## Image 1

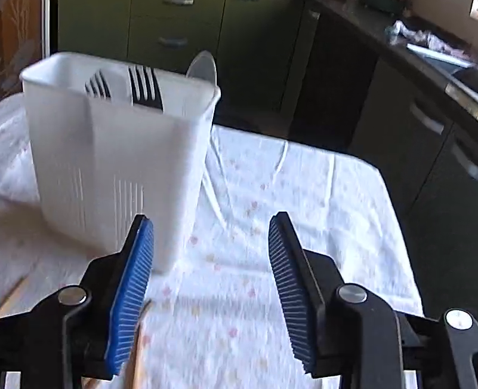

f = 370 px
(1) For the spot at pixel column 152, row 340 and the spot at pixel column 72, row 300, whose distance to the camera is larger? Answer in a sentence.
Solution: Between the spot at pixel column 152, row 340 and the spot at pixel column 72, row 300, the one lying at greater depth is the spot at pixel column 152, row 340.
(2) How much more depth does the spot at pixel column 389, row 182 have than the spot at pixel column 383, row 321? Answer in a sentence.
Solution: The depth of the spot at pixel column 389, row 182 exceeds that of the spot at pixel column 383, row 321 by 32.2 in.
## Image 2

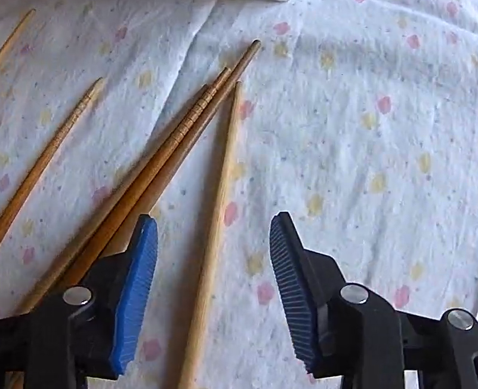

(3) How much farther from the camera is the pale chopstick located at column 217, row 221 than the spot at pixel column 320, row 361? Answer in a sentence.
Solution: The additional distance from the camera to the pale chopstick located at column 217, row 221, beyond the spot at pixel column 320, row 361, is 3.4 in.
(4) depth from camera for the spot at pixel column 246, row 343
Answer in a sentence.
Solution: By my estimate, the spot at pixel column 246, row 343 is 5.8 in from the camera.
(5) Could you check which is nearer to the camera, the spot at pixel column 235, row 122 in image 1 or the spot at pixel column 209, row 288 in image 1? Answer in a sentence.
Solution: Of the spot at pixel column 209, row 288 in image 1 and the spot at pixel column 235, row 122 in image 1, the one nearer the lens is the spot at pixel column 209, row 288 in image 1.
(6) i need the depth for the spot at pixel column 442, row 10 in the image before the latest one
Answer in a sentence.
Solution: The range from the camera to the spot at pixel column 442, row 10 in the image before the latest one is 52.6 in.
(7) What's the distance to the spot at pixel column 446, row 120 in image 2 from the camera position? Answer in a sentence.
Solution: The camera sees the spot at pixel column 446, row 120 in image 2 at a depth of 6.4 in.
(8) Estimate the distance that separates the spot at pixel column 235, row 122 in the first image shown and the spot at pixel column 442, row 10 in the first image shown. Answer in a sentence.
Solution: In the real scene, the spot at pixel column 235, row 122 in the first image shown and the spot at pixel column 442, row 10 in the first image shown are separated by 48.9 in, point to point.
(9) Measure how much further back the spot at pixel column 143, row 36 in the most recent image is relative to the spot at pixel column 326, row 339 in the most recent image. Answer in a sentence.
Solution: With the spot at pixel column 326, row 339 in the most recent image set to zero depth, the spot at pixel column 143, row 36 in the most recent image sits at 4.1 in.
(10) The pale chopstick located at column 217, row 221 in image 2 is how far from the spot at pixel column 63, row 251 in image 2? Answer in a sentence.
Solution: The straight-line distance between the spot at pixel column 63, row 251 in image 2 and the pale chopstick located at column 217, row 221 in image 2 is 2.9 in.
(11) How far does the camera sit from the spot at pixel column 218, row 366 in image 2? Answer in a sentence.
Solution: The z-distance from the camera to the spot at pixel column 218, row 366 in image 2 is 5.8 in.
